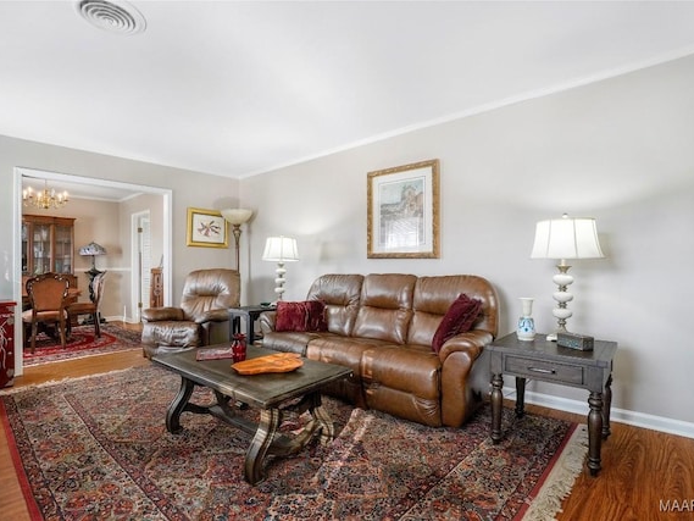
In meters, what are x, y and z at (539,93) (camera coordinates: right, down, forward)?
(1.45, -1.26, 2.80)

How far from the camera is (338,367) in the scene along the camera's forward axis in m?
2.20

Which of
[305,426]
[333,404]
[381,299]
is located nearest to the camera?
[305,426]

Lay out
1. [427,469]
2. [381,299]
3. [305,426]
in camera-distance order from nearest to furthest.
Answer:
[427,469] → [305,426] → [381,299]

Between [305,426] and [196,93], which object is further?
[196,93]

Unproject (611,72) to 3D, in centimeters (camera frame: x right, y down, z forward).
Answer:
(179, -127, 252)

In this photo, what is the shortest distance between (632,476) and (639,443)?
461mm

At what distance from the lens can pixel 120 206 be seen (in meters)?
7.05

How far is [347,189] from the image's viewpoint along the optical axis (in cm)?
407

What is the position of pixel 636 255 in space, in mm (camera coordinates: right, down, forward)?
(1891, -31, 2438)

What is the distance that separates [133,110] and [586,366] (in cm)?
372

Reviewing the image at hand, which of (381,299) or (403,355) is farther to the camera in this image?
(381,299)

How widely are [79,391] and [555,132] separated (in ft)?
13.9

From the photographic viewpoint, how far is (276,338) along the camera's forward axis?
3.18 metres

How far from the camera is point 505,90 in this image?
2828 millimetres

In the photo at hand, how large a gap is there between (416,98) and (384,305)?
1.73 m

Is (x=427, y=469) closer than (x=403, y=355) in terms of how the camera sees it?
Yes

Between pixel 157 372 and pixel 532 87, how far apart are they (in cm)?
403

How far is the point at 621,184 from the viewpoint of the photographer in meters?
2.49

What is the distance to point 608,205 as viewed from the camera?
2.54 meters

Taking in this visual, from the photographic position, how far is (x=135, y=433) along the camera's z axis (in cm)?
230

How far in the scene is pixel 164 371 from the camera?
359cm

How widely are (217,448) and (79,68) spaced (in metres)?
2.58
